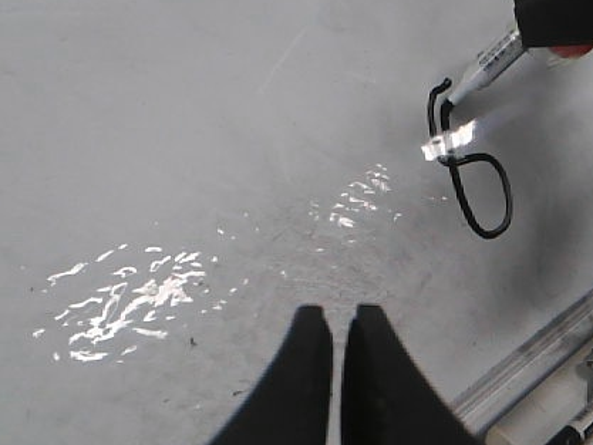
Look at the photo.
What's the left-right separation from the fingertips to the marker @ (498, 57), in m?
Right 0.079 meters.
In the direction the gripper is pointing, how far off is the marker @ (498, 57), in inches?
Approx. 9.3 inches.
